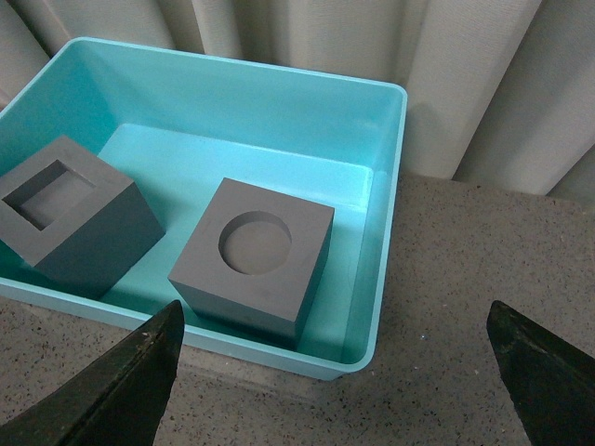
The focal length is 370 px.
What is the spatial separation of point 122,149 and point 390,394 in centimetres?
36.6

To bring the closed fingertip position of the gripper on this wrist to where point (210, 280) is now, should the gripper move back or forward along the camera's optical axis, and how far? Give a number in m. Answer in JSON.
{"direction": "forward", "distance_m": 0.140}

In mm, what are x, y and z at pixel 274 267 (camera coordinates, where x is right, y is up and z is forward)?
(-16, -27, 256)

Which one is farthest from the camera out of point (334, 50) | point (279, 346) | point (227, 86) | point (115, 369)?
point (227, 86)

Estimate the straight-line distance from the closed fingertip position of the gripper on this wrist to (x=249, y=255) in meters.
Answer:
0.17

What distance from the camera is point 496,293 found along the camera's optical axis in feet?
1.06

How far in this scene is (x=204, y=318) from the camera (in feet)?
0.97

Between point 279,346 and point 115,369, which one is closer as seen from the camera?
point 115,369

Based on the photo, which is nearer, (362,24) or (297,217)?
(297,217)

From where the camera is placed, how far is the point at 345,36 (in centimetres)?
30.8

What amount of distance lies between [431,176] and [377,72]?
0.12m

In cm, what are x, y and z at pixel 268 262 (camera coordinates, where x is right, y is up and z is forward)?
(-2.1, -2.4, 25.8)

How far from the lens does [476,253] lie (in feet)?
1.13

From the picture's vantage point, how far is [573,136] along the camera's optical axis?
0.32m

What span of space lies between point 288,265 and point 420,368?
0.14 m

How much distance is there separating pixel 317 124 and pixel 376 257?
17.6 cm

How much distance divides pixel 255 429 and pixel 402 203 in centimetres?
24.4

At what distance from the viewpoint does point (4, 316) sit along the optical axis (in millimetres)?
314

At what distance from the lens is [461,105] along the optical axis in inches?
12.33

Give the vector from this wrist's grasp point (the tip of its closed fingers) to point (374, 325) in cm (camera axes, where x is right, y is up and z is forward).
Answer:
(3.4, -3.1, 10.3)

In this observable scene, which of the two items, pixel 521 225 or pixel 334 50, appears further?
pixel 521 225

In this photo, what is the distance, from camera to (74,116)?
36.5 cm

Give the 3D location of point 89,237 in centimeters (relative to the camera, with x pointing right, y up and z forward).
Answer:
(-15.5, -0.7, 27.4)

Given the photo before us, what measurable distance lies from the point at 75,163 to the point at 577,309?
438mm

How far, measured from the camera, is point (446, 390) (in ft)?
0.93

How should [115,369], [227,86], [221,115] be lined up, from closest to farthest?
1. [115,369]
2. [227,86]
3. [221,115]

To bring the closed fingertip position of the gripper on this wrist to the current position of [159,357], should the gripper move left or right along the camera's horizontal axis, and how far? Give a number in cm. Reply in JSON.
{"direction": "left", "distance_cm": 3.9}
